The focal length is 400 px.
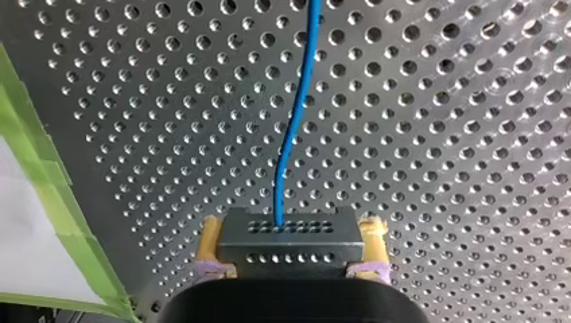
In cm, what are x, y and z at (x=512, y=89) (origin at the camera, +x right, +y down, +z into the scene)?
(12.8, -4.7, 23.2)

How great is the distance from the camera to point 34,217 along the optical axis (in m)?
0.389

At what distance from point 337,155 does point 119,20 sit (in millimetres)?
162

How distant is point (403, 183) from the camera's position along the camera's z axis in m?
0.287

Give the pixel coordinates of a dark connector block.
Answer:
(290, 233)

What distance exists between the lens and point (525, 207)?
28.3cm

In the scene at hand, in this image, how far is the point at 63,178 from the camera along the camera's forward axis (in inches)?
13.56

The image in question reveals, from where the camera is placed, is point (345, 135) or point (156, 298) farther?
point (156, 298)

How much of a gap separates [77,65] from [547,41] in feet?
0.925

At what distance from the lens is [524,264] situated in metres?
0.317

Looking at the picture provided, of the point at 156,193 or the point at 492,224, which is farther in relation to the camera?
the point at 156,193

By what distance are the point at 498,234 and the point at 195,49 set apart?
9.88 inches

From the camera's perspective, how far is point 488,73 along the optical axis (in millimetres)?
228

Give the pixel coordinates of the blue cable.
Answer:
[292, 128]

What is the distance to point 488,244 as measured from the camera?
31.0 cm

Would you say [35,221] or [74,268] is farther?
[74,268]

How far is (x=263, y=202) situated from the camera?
323 millimetres

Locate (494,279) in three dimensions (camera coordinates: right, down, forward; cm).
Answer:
(17.0, 8.7, 33.3)

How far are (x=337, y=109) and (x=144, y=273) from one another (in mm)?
277
